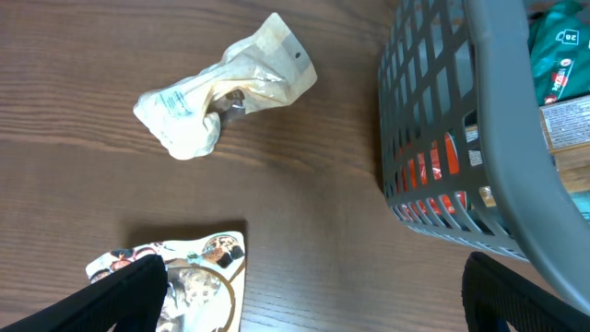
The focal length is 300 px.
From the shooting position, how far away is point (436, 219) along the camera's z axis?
0.686ft

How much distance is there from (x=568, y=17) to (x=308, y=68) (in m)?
0.261

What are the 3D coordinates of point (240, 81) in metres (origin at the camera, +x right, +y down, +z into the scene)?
(-0.065, -0.097, 0.342)

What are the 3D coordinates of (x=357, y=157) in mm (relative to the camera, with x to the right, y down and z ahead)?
(76, -12, 378)

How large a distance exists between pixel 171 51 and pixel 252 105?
14.5 cm

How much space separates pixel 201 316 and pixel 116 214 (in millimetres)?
157

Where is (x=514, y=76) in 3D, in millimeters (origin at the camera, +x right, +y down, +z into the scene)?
(71, -29, 96)

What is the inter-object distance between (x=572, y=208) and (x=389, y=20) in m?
0.407

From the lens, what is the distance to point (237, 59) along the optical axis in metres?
0.370

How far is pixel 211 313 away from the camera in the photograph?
1.060 ft

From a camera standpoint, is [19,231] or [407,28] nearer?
[407,28]

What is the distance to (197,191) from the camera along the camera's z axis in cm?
36.3

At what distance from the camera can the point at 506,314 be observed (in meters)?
0.075

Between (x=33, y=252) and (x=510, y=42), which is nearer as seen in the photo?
(x=510, y=42)

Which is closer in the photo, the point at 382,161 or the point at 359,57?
the point at 382,161

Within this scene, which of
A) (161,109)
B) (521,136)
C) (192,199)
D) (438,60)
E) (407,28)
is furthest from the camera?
(192,199)

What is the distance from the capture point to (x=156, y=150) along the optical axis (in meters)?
0.373

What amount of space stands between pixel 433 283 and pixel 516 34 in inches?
12.51

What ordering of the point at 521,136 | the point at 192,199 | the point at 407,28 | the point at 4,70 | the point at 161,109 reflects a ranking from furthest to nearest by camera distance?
the point at 4,70 > the point at 192,199 > the point at 161,109 > the point at 407,28 > the point at 521,136

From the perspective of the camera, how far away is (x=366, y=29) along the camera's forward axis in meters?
0.421

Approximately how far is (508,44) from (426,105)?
0.098 meters

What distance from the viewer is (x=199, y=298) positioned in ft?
1.034

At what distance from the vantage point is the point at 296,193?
14.41 inches
